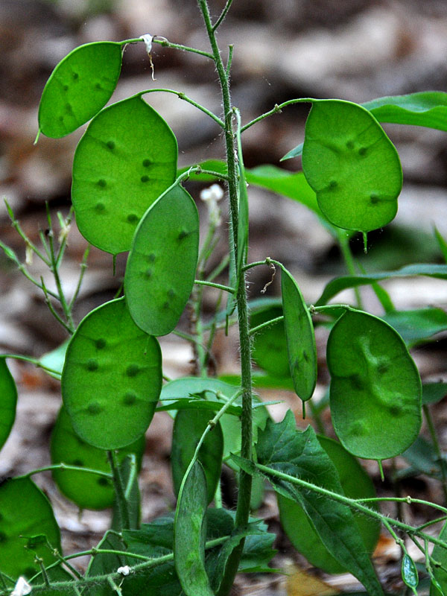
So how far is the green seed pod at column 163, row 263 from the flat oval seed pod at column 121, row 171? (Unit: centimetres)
3.8

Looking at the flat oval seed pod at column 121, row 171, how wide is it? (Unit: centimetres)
2.9

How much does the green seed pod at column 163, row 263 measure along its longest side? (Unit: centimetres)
4.1

